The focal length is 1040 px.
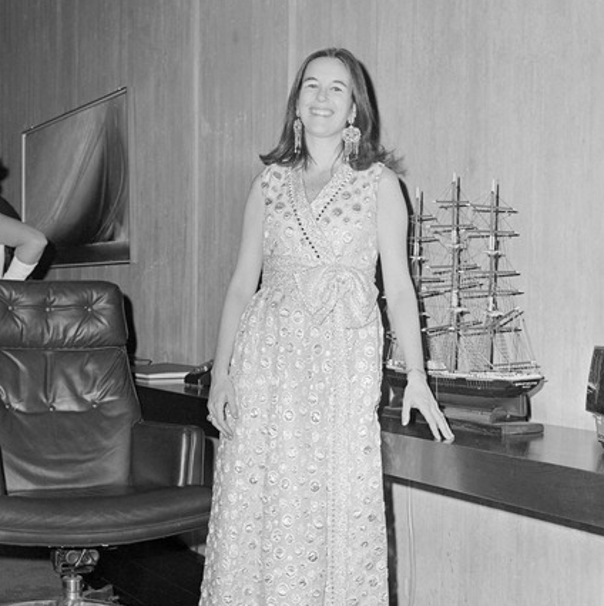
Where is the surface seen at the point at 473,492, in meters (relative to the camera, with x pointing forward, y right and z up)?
(2.14, 0.36, -0.39)

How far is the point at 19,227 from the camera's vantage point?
3.59m

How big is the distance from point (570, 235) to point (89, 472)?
169 centimetres

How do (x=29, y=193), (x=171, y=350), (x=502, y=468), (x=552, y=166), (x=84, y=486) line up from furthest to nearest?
(x=29, y=193) → (x=171, y=350) → (x=84, y=486) → (x=552, y=166) → (x=502, y=468)

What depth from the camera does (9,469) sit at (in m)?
3.21

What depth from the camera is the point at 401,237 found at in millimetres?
2441

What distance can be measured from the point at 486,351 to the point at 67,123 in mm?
2859

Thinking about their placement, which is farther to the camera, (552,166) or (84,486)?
(84,486)

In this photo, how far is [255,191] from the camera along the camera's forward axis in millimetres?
2531

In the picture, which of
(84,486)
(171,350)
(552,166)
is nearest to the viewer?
(552,166)

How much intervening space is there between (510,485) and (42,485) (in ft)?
5.60

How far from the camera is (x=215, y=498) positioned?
2.45m

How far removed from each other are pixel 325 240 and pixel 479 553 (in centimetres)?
92

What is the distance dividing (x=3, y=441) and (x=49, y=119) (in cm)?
227

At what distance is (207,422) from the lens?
3245 mm

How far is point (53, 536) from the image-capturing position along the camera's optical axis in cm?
268

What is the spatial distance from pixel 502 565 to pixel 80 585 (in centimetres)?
122

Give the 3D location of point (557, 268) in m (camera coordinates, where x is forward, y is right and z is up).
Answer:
(2.46, 0.60, 0.08)

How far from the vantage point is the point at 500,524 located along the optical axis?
2592mm

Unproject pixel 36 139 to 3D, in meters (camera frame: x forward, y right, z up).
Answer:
(5.16, -1.30, 0.80)

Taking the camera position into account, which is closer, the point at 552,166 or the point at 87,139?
the point at 552,166

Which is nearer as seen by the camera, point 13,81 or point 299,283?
point 299,283

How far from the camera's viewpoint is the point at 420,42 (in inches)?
112
